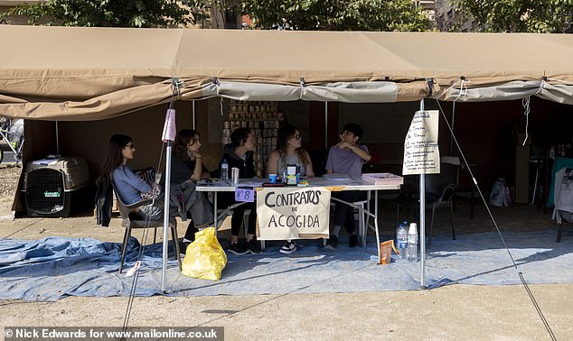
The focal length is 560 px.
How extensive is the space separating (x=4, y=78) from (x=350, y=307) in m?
3.33

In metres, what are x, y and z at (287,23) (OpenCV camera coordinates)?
(0.03, -3.22, 12.33)

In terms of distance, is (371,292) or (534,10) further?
(534,10)

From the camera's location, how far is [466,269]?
5.27 m

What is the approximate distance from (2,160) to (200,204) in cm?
1137

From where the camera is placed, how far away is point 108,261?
5434mm

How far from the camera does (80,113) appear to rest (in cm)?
449

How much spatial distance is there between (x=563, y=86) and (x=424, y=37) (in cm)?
214

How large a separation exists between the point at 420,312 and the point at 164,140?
234 centimetres

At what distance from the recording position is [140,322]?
399cm

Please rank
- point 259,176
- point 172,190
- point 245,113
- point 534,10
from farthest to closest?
point 534,10 > point 245,113 > point 259,176 > point 172,190

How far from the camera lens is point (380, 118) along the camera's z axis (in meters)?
9.12

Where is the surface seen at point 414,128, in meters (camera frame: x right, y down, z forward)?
(1.06, -0.35, 4.66)

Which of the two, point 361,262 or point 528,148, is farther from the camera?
point 528,148

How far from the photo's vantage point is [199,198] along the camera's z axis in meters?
5.61

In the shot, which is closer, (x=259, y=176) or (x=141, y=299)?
(x=141, y=299)

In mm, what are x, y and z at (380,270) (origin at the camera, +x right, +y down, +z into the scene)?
(864, 923, 5203)

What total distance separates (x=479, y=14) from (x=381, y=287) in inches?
345

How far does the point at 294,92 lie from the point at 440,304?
81.4 inches

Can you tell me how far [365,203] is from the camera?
20.5ft

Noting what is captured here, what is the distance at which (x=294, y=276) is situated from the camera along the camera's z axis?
198 inches

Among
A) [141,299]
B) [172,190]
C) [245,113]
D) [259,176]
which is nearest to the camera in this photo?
[141,299]

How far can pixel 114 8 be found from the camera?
1038 cm
